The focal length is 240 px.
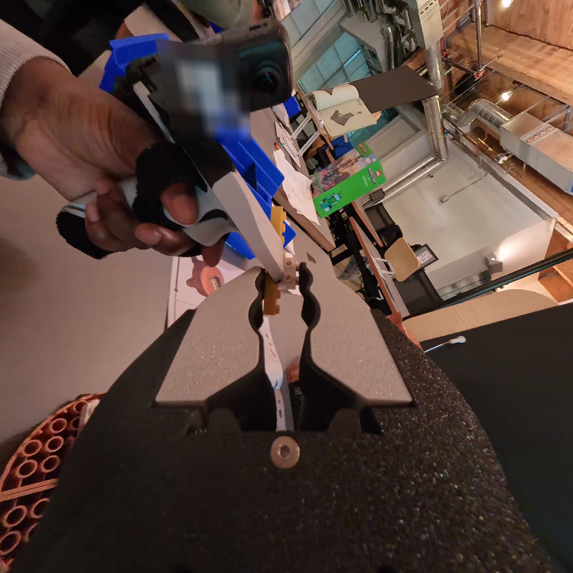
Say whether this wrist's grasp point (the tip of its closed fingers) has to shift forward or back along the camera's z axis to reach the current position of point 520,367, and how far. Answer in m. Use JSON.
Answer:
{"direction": "forward", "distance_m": 0.188}

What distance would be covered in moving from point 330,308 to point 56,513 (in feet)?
0.277

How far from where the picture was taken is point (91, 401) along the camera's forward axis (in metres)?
0.131

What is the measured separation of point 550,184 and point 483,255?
1.362 metres

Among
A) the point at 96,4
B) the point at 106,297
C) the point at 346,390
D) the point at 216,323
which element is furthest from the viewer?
the point at 96,4

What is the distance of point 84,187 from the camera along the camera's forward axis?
0.496 ft

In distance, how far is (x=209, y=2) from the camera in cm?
46.2

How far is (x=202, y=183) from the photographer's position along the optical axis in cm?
12.6

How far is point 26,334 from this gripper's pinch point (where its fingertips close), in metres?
0.186

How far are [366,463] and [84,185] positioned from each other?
0.201 m

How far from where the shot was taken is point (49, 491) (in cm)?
11.3

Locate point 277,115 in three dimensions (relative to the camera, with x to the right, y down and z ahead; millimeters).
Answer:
(-42, -852, 1195)

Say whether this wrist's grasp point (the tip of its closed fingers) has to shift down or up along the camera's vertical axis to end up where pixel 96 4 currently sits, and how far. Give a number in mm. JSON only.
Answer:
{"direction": "up", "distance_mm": 602}

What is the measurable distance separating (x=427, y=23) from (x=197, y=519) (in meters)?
5.641

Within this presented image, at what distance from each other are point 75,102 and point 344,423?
0.189 meters

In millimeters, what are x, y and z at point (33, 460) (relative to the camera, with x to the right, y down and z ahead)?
(-123, 84, 117)

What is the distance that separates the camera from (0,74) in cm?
11.8

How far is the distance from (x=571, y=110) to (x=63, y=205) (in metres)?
4.951

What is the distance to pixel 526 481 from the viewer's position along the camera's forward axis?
282 millimetres

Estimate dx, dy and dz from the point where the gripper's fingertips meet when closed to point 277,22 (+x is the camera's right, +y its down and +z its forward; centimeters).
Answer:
(-0.4, -16.1, 1.2)

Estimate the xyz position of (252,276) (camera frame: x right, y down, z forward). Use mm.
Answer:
(-16, -5, 113)

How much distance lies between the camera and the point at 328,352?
7.6 cm

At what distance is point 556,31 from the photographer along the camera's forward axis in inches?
110.89

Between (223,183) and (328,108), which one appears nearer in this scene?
(223,183)

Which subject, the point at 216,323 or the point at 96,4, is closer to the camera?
the point at 216,323

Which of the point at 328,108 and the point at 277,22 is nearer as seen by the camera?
the point at 277,22

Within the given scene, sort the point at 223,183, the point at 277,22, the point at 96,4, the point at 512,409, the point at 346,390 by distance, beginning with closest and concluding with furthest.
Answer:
the point at 346,390, the point at 223,183, the point at 277,22, the point at 512,409, the point at 96,4
